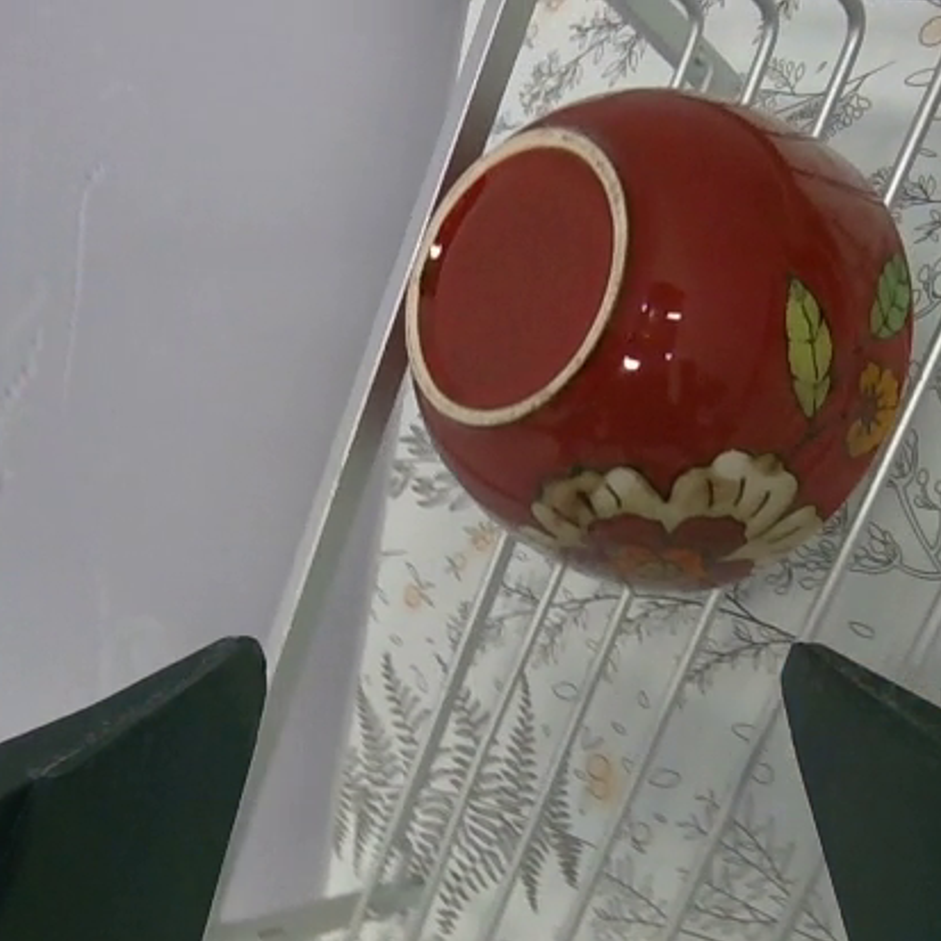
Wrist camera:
What depth would a depth sensor at the camera report for the bowl (millimeters)? No need to be exact.

157 millimetres.

Determine the physical width of the bowl. (in millimeters) No need to be exact.

About 104 millimetres, judging by the image.

